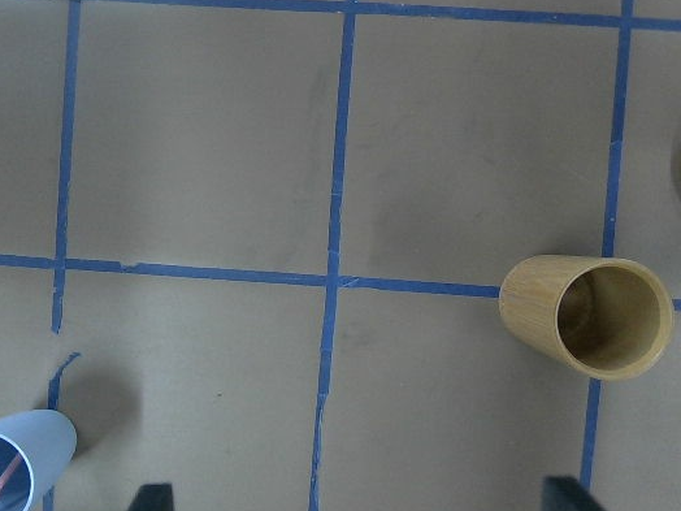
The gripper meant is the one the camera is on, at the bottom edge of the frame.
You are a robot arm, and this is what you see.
| fingertips → the cup at (597, 314) | 40.8cm |
